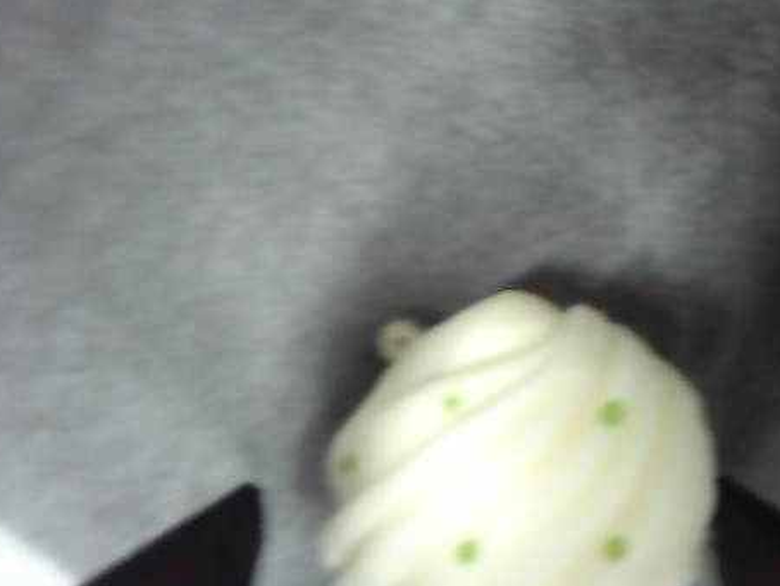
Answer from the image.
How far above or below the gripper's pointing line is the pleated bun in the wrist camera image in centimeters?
1.7 centimeters up
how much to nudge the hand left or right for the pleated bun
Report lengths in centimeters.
0.4 centimeters right
